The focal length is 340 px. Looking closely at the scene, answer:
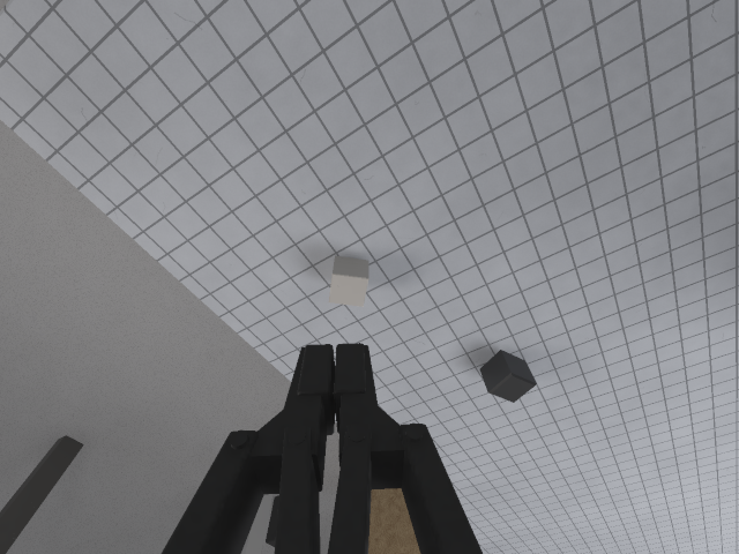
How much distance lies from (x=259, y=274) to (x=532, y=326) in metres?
0.211

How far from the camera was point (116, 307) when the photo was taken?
46.90 inches

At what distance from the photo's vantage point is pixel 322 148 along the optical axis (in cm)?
19.1

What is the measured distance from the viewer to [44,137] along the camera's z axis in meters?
0.187

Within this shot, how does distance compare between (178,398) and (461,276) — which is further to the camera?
(178,398)

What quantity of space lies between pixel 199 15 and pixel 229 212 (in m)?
0.098

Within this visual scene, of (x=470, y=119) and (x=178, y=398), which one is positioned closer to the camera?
(x=470, y=119)

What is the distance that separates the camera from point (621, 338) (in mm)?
275

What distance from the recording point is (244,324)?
263mm

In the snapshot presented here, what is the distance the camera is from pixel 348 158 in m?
0.194

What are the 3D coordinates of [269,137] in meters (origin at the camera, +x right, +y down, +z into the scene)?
(-0.055, -0.077, 0.188)

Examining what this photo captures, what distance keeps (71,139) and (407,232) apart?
0.198 metres

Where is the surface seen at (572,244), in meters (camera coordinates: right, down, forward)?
(0.135, -0.022, 0.226)

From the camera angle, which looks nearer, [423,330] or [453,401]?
[423,330]

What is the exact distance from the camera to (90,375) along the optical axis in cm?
138.3

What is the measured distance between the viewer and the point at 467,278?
0.241m

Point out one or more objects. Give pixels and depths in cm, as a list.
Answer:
- cube (349, 281): 21.3 cm

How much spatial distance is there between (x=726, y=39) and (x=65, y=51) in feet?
1.056
